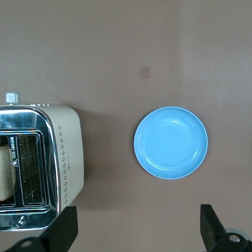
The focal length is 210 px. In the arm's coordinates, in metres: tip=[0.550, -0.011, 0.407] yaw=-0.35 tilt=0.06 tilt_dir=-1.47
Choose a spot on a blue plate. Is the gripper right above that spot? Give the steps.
Blue plate: at (170, 143)
Spot straight below the gripper: (146, 133)
Error right in the picture ~ 0.067 m
Error up in the picture ~ -0.029 m
Picture right, in the arm's axes = (cos(yaw), sin(yaw)) = (cos(-0.35), sin(-0.35)) = (0.939, -0.343)
Picture up, in the arm's axes = (-sin(yaw), cos(yaw)) = (0.343, 0.939)
Move = error right * picture right + error up * picture up = 0.067 * (0.939, -0.343) + (-0.029) * (0.343, 0.939) = (0.053, -0.050) m
New position = tip + move = (0.550, -0.011) + (0.053, -0.050) = (0.603, -0.061) m
Distance to move = sqrt(0.053**2 + (-0.050)**2) = 0.073 m
Lined up (within 0.02 m)? 0.073 >= 0.02, so no
